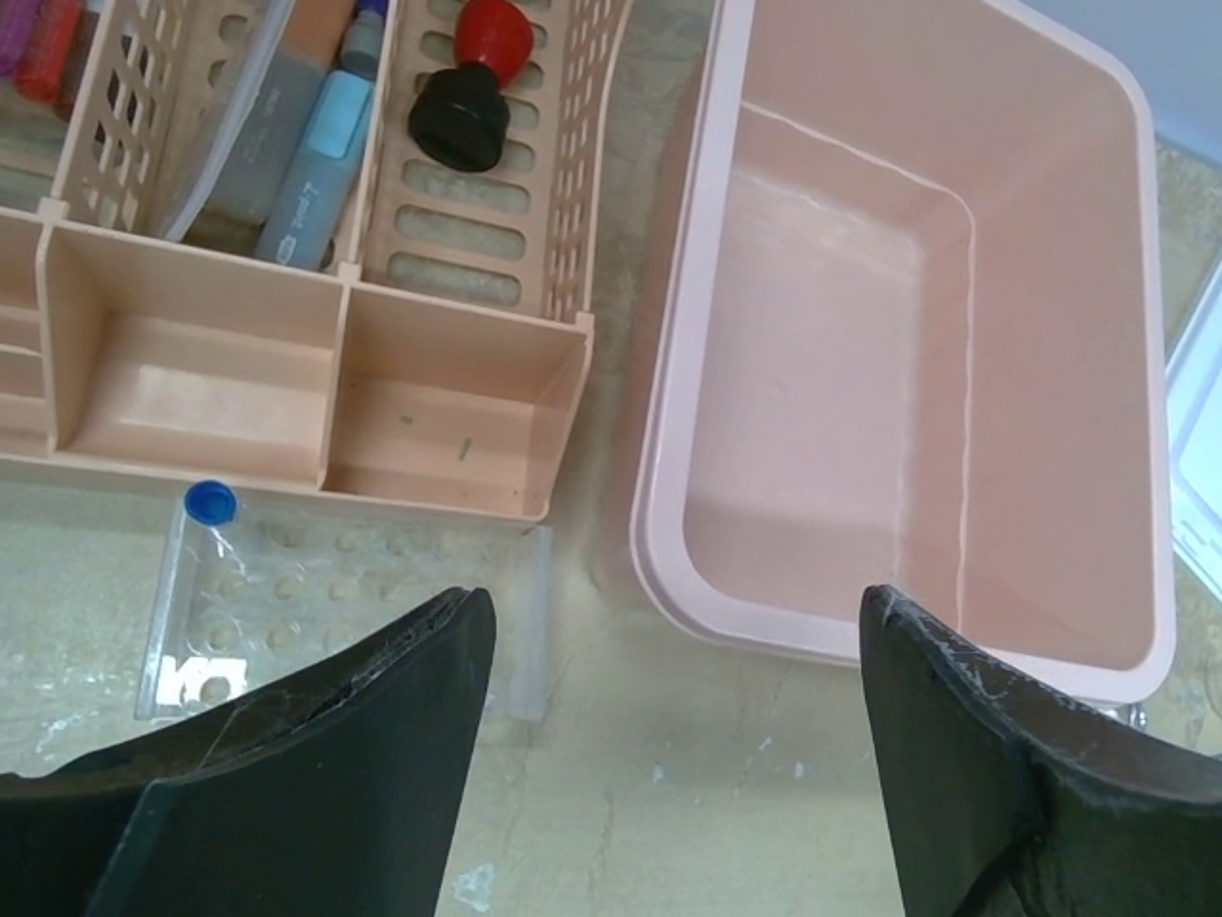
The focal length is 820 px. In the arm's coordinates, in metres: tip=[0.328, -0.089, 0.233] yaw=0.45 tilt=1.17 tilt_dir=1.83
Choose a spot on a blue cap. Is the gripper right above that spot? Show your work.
Blue cap: pixel (207, 501)
Going straight down, the gripper lands at: (478, 666)
Offset right in the picture ≈ -0.096 m
Offset up in the picture ≈ 0.041 m
Picture right, in the arm's axes = (cos(yaw), sin(yaw)) = (cos(0.45), sin(0.45)) = (0.900, 0.435)
Picture up, in the arm's axes = (-sin(yaw), cos(yaw)) = (-0.435, 0.900)
Move = offset right · picture right + offset up · picture up = -0.096 · (0.900, 0.435) + 0.041 · (-0.435, 0.900) = (-0.104, -0.005) m
Target = tip + move = (0.328, -0.089) + (-0.104, -0.005) = (0.224, -0.094) m
Length of the move = √((-0.104)² + (-0.005)²) = 0.104 m
Lined up (within 0.02 m)? 0.104 ≥ 0.02, so no
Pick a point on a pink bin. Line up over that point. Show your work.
Pink bin: pixel (892, 428)
Going straight down, the gripper lands at: (478, 666)
Offset right in the picture ≈ 0.209 m
Offset up in the picture ≈ 0.131 m
Picture right, in the arm's axes = (cos(yaw), sin(yaw)) = (cos(0.45), sin(0.45)) = (0.900, 0.435)
Picture up, in the arm's axes = (-sin(yaw), cos(yaw)) = (-0.435, 0.900)
Move = offset right · picture right + offset up · picture up = 0.209 · (0.900, 0.435) + 0.131 · (-0.435, 0.900) = (0.131, 0.209) m
Target = tip + move = (0.328, -0.089) + (0.131, 0.209) = (0.459, 0.120) m
Length of the move = √(0.131² + 0.209²) = 0.247 m
Lined up before the move (within 0.02 m)? 0.247 ≥ 0.02, so no
